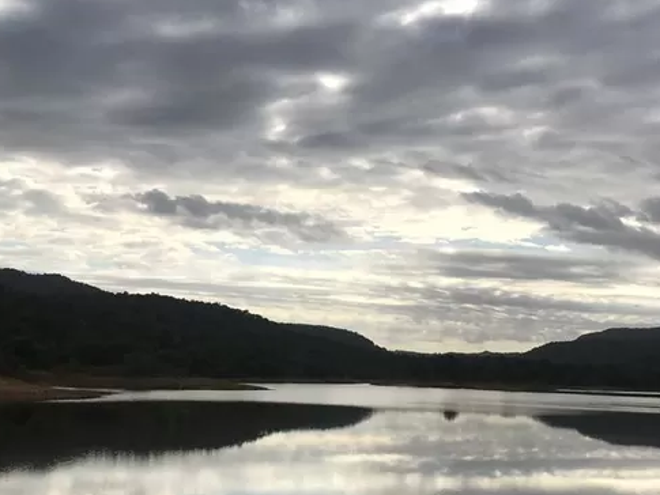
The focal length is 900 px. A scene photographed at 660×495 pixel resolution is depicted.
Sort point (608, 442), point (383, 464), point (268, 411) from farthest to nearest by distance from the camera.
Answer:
point (268, 411) → point (608, 442) → point (383, 464)

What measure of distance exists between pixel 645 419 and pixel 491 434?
26172mm

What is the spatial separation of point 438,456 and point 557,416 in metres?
38.4

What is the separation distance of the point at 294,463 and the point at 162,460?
5.19 metres

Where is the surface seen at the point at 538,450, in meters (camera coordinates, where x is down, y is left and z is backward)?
(10.09, -10.35, -44.34)

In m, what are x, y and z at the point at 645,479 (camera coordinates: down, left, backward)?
(8.97, -12.20, -34.35)

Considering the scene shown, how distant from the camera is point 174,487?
2864cm

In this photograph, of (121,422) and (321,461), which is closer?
(321,461)

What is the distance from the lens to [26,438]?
4197cm

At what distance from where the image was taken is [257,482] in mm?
30668

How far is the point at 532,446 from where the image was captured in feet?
153

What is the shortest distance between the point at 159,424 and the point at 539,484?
27275 millimetres

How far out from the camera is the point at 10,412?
58.1 meters

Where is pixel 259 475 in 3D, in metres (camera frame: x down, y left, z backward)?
(8.09, 2.47, -32.39)

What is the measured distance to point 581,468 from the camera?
37.2 m

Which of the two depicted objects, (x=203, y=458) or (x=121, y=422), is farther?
(x=121, y=422)

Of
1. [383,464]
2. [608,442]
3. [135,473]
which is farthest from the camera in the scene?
[608,442]

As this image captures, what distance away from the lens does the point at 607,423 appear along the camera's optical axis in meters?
67.8

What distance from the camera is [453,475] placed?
3363cm

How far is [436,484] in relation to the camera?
101ft

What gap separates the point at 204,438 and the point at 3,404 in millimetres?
27006

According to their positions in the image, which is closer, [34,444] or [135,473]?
[135,473]

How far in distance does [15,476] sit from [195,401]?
52.6m
